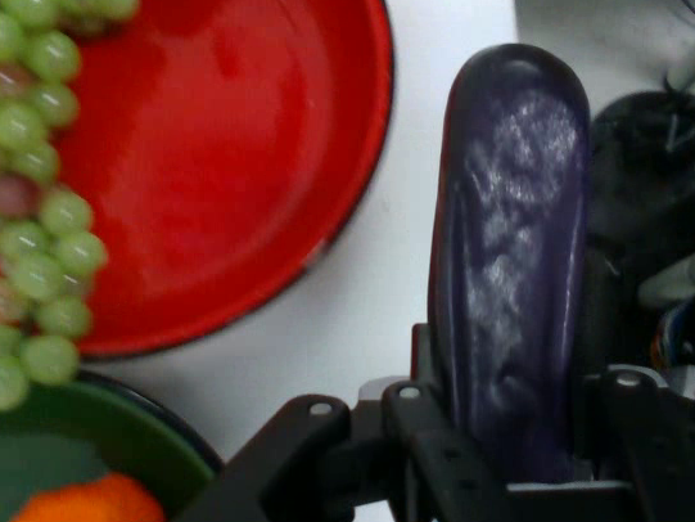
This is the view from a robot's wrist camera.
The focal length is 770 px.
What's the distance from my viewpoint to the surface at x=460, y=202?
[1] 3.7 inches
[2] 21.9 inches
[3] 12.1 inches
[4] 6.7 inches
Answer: 4
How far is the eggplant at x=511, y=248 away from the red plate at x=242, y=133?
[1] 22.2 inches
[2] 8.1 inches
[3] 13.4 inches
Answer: 2
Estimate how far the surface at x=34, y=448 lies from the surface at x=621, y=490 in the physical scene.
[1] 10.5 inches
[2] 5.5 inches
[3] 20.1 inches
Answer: 1
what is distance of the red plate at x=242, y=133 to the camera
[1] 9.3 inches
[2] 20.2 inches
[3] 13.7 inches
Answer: 3
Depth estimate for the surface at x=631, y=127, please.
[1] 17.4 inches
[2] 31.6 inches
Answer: 2
